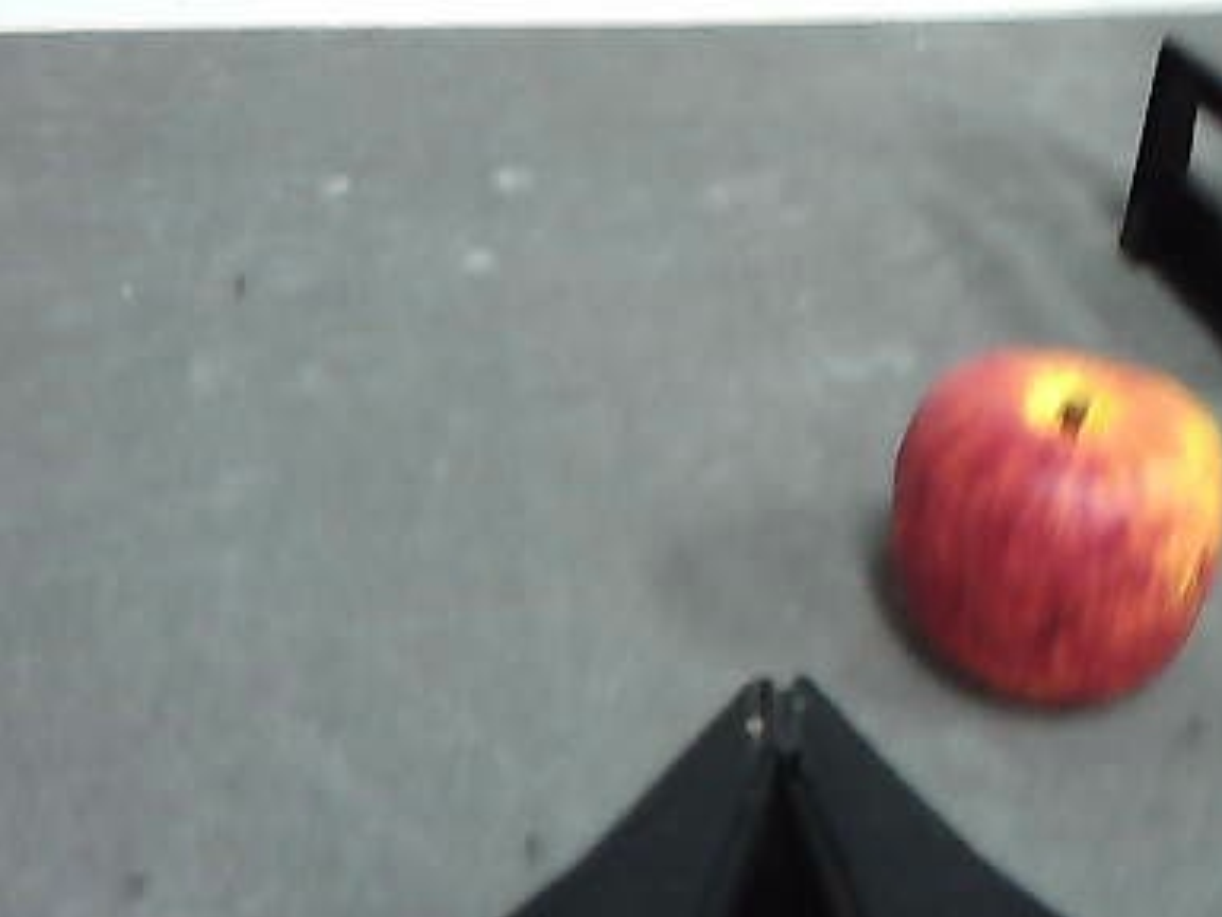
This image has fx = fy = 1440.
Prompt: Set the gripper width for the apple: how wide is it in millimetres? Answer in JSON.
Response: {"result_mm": 70}

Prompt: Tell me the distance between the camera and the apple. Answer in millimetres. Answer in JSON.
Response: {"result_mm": 296}

